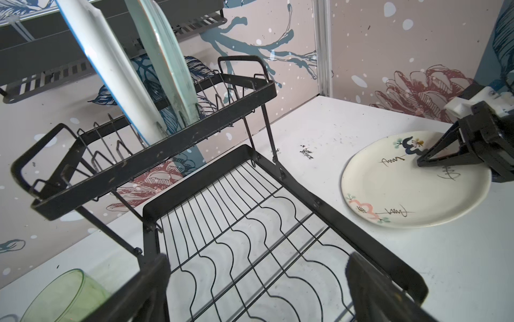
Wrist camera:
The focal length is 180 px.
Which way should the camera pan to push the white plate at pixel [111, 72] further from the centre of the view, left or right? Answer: right
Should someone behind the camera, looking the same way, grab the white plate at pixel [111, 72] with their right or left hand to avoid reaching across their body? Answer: left
